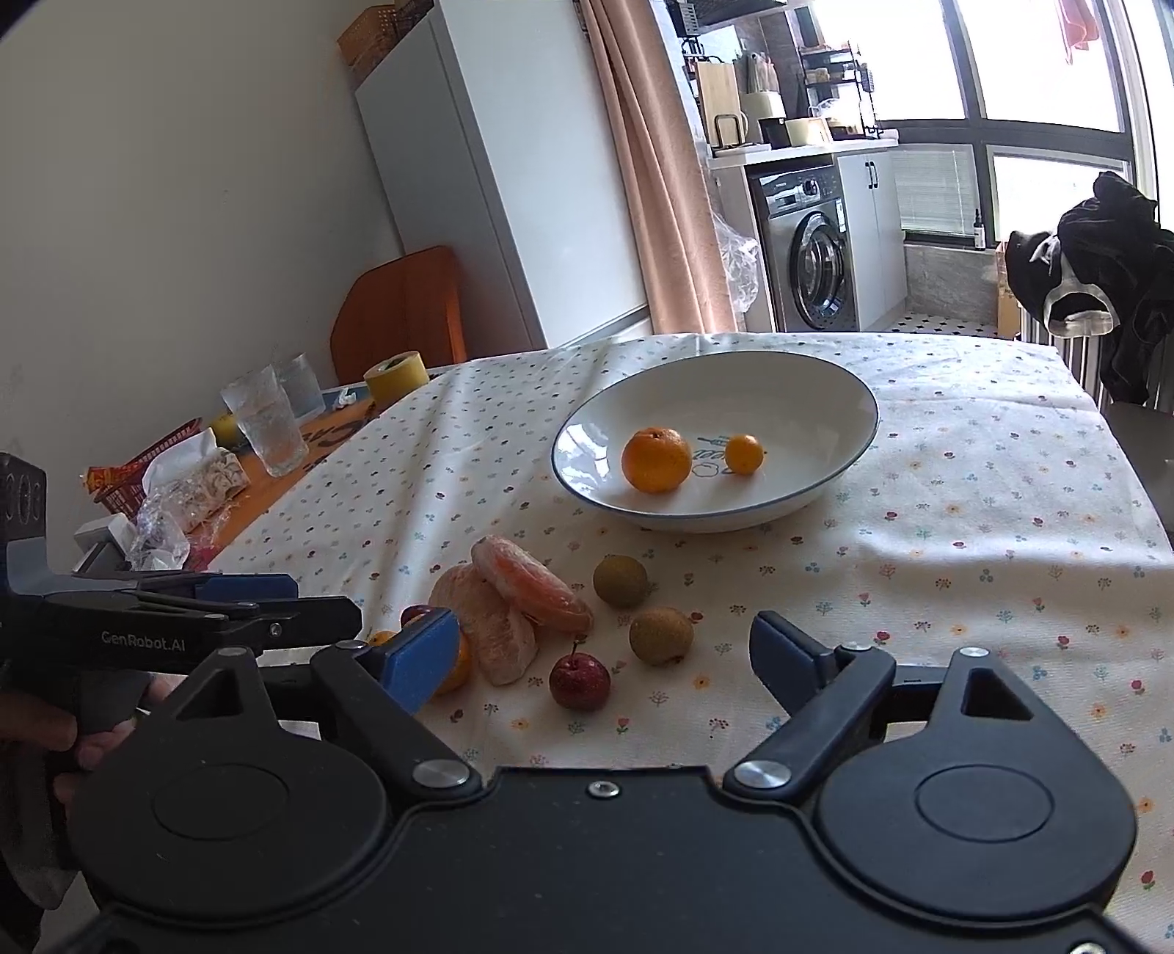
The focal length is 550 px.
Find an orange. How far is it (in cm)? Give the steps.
Position in the image: (658, 459)
Endpoints: (621, 460), (691, 460)
Apparent span = 691 - 621 = 70 px
True span ≈ 4.2 cm
Distance = focal length * true span / apparent span = 550 * 4.2 / 70 = 33.0 cm
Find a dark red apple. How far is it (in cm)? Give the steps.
Position in the image: (580, 680)
Endpoints: (550, 672), (609, 691)
Apparent span = sqrt((609 - 550)^2 + (691 - 672)^2) = 62 px
True span ≈ 2.6 cm
Distance = focal length * true span / apparent span = 550 * 2.6 / 62 = 23.1 cm
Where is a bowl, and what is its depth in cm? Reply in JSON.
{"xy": [813, 415], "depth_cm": 34.6}
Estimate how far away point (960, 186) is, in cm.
193.0
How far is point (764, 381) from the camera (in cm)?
38.6
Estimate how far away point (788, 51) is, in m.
2.000
